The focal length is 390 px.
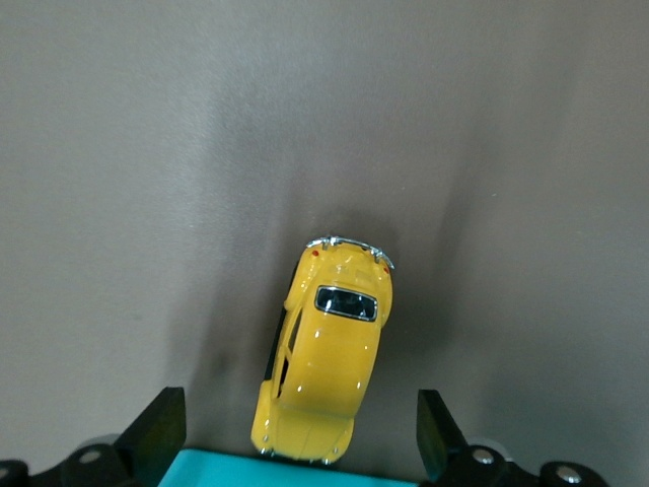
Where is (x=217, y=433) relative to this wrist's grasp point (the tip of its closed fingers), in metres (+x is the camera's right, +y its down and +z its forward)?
(-0.045, 0.031, 0.031)

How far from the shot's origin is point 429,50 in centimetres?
17.0

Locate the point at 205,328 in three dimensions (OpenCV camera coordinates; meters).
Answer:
(-0.058, 0.038, 0.185)

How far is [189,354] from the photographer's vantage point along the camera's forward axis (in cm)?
18.6

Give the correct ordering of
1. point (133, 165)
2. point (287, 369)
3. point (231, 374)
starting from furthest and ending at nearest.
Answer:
point (231, 374), point (133, 165), point (287, 369)

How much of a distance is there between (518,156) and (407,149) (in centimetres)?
5.4

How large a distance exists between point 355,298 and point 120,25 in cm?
14.5

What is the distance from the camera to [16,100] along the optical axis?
160 millimetres

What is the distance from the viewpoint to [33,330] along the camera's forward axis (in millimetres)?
178

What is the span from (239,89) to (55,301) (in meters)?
0.126

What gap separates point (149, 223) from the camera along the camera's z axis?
0.174 metres

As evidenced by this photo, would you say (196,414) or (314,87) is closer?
(314,87)

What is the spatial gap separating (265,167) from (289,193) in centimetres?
1.5

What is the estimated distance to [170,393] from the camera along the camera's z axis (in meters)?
0.143

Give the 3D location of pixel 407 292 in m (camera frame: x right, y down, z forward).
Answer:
(0.038, 0.022, 0.190)

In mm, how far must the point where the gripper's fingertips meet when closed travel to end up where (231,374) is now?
44

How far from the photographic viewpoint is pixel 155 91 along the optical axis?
0.164m

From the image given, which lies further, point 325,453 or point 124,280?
point 124,280

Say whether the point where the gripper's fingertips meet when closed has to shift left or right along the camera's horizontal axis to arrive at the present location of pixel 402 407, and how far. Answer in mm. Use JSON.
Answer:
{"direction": "right", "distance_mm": 49}

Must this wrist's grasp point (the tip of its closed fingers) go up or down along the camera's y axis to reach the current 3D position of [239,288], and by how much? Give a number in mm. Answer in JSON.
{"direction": "up", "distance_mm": 43}

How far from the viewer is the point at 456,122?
0.581 feet

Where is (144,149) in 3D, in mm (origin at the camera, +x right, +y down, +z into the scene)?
(-79, -42, 168)

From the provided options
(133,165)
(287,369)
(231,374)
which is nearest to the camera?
(287,369)

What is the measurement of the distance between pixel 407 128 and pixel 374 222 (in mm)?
45

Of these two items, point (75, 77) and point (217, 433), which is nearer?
point (75, 77)

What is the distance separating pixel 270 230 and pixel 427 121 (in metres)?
0.086

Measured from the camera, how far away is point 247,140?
17.1 centimetres
